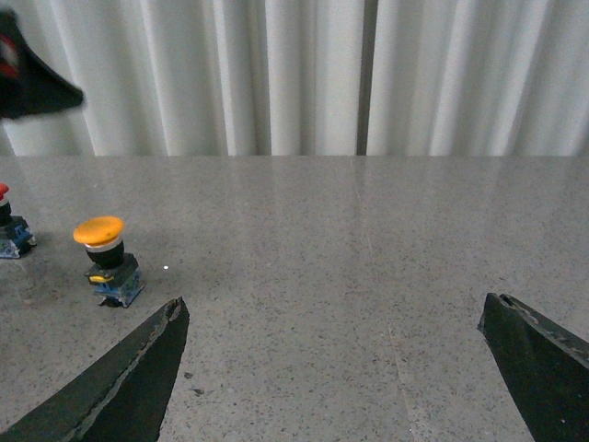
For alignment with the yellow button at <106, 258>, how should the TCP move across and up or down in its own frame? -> 16.6 cm to the left and 10.7 cm down
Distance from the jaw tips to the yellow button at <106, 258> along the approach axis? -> approx. 17.4 cm
